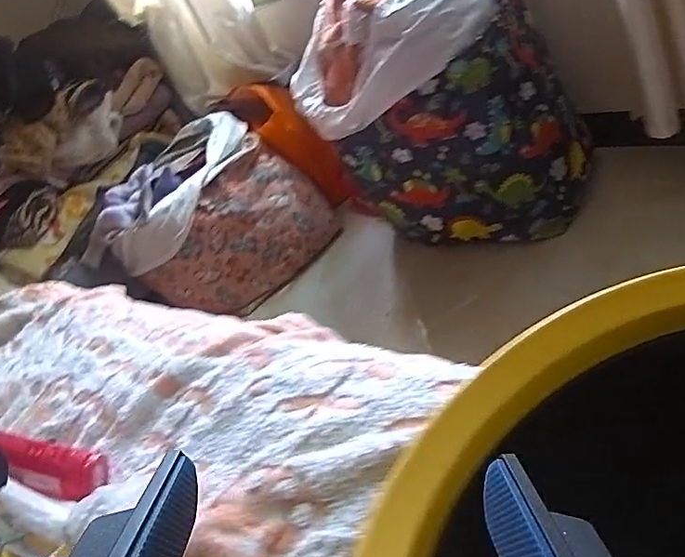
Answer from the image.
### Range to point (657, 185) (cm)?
107.7 centimeters or so.

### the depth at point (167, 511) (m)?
I'd say 0.102 meters.

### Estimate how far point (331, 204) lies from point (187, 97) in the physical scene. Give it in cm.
Close to 59.4 centimeters.

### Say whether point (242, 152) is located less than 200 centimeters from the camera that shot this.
yep

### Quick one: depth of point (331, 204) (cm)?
It's roughly 164.8 centimeters from the lens.

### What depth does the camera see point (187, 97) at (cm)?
Estimated at 171.9 centimeters.

